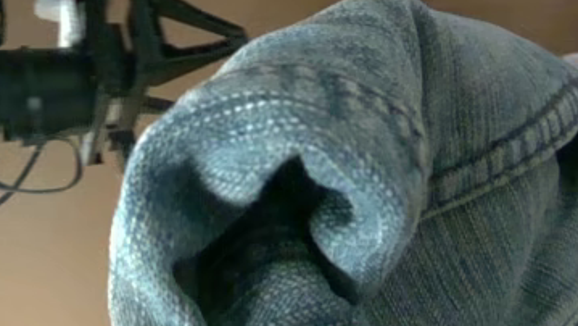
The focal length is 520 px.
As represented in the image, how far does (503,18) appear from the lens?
1.748 ft

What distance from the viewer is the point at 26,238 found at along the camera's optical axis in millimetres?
719

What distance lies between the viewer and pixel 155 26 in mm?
288

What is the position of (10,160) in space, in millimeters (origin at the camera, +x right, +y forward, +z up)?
(-371, 647, 4)

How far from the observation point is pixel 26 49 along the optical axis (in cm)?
29.2

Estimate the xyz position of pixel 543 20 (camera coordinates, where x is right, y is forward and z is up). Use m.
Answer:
(0.210, 0.484, 0.120)

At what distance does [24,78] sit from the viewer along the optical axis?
0.280 metres

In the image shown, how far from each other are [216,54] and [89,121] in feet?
0.291

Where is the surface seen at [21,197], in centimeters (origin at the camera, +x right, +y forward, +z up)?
(-38.8, 70.8, -5.0)

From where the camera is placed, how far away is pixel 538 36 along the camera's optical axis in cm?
48.2

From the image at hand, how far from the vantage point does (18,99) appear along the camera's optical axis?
0.279 metres

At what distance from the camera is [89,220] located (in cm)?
74.8

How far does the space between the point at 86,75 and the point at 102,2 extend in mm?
56

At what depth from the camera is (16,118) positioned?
0.282 metres
